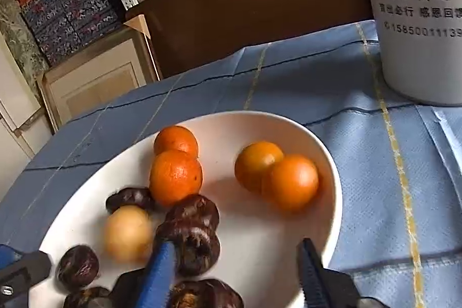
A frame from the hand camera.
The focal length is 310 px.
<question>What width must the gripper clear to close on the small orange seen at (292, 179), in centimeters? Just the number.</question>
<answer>3.3</answer>
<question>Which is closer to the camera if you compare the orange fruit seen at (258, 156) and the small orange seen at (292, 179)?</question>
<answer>small orange</answer>
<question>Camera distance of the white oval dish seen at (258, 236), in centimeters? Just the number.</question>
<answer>21.1</answer>
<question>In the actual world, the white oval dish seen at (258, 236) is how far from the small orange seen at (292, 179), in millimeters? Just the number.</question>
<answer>48</answer>
